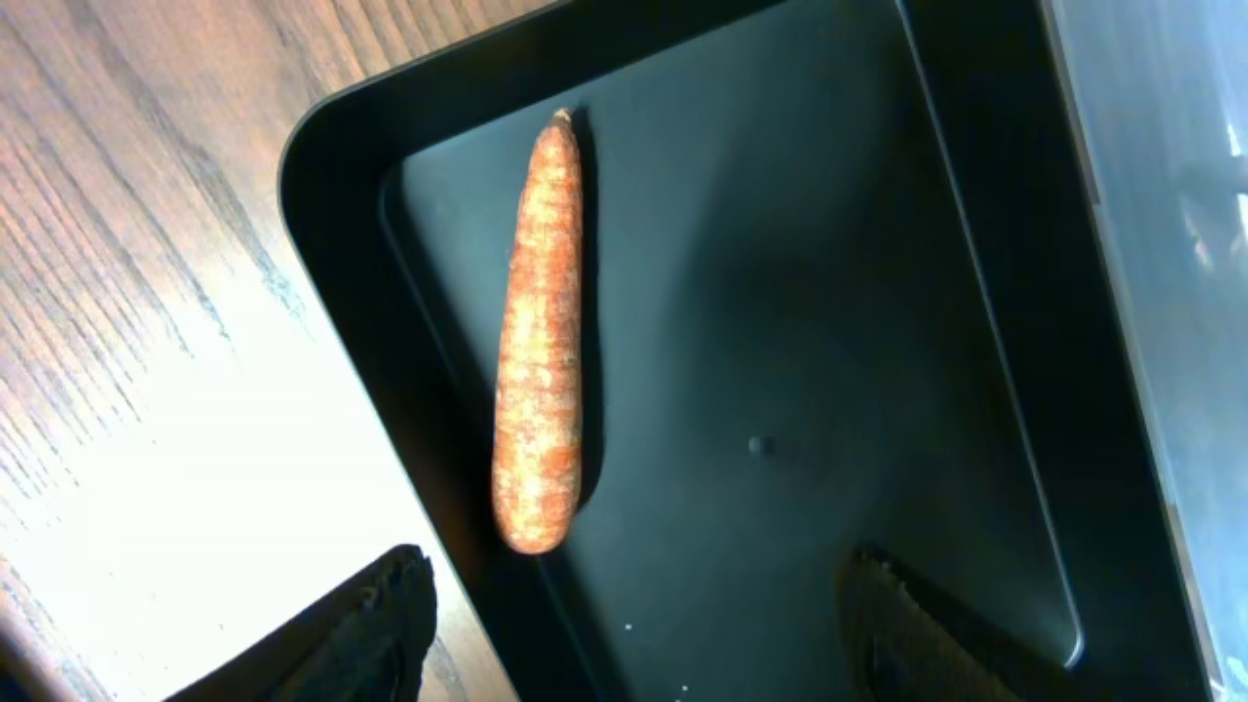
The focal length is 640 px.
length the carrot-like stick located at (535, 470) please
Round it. 12 cm
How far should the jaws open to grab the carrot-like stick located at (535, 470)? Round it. 2 cm
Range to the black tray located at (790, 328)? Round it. 20 cm
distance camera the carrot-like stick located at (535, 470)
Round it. 18 cm
